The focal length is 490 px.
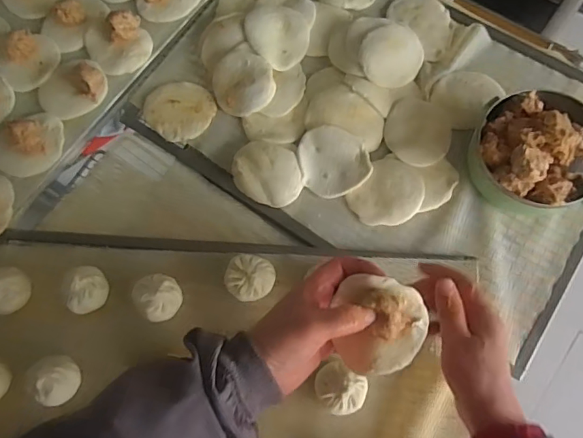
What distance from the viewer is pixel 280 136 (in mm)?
644

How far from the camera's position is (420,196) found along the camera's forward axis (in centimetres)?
61.3

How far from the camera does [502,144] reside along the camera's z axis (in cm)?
57.2

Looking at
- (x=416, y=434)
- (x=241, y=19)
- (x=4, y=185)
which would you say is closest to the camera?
(x=416, y=434)

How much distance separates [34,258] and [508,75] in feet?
2.18

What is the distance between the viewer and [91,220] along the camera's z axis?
61.3cm

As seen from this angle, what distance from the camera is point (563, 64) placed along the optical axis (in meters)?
0.68

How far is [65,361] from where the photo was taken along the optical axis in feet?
1.70

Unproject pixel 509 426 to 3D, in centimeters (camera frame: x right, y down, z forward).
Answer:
(16.7, 16.0, 38.3)

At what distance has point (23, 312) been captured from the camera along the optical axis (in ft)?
1.85

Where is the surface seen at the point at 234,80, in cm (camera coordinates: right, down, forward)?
(-7.7, -18.6, 65.1)

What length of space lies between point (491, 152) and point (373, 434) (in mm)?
341

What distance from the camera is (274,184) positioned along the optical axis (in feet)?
2.00

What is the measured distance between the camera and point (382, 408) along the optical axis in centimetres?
53.8

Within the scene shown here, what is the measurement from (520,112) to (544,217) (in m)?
0.13

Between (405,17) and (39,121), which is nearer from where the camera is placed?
(39,121)

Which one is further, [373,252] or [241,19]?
[241,19]

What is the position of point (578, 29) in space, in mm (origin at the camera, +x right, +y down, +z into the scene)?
(744, -493, 1308)

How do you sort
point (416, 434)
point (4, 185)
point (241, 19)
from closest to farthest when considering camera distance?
point (416, 434), point (4, 185), point (241, 19)

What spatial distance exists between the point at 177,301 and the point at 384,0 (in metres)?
0.51

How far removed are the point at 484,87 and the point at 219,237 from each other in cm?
40.2

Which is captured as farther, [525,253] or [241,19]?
[241,19]

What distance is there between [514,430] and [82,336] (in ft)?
1.47
